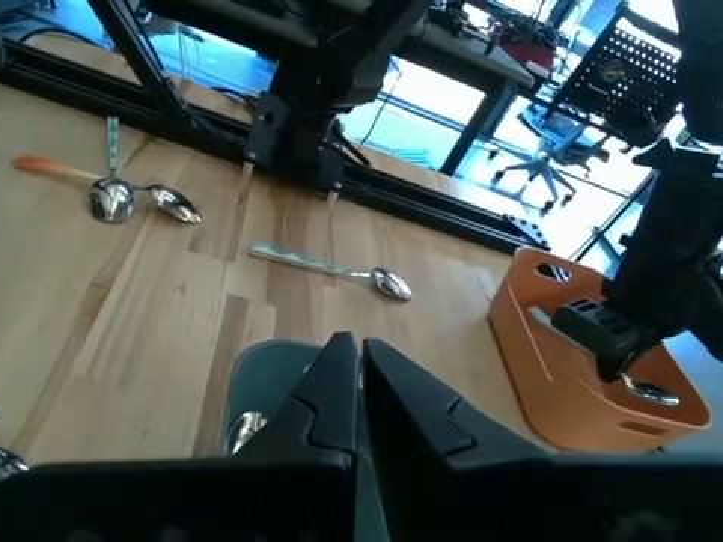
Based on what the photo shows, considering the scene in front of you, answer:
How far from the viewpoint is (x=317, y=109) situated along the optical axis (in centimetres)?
53.6

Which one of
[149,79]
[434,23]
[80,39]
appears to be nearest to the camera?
[149,79]

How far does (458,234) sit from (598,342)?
0.959 feet

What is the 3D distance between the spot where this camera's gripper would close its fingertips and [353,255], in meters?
0.42

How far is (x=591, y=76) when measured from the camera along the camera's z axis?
6.780 ft

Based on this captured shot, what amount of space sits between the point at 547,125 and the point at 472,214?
2.90m

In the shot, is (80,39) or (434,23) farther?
(434,23)

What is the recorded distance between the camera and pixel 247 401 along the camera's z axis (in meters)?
0.29

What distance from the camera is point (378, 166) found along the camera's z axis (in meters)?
0.71

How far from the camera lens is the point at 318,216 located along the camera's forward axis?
22.12 inches

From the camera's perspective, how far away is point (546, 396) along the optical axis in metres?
0.43

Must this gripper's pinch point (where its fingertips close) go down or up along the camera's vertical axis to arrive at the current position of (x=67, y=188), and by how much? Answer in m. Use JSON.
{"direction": "up", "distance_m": 0.093}

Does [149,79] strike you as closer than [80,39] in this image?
Yes

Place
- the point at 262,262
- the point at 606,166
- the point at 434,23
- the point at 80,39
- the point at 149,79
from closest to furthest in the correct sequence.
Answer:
the point at 262,262, the point at 149,79, the point at 80,39, the point at 434,23, the point at 606,166

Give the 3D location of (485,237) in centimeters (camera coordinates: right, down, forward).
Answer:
(16.5, -4.6, 67.1)

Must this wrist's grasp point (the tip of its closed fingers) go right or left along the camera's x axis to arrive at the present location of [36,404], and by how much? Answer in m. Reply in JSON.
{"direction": "left", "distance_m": 0.196}

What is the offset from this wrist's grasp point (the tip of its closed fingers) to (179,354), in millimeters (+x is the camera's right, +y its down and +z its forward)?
(-135, 42, 237)

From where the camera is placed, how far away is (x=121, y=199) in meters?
0.43

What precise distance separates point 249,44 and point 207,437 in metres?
0.74

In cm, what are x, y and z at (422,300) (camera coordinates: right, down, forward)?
(6.3, 3.1, 52.5)

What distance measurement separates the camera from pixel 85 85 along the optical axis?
53.8 cm

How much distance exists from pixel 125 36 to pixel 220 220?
0.696ft

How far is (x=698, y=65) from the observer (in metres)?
0.35

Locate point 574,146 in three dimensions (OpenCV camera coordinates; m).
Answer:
(1.348, -0.792, 3.214)

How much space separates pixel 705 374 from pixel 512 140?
1845 mm

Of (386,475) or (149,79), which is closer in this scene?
(386,475)

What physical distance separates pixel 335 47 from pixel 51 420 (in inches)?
16.82
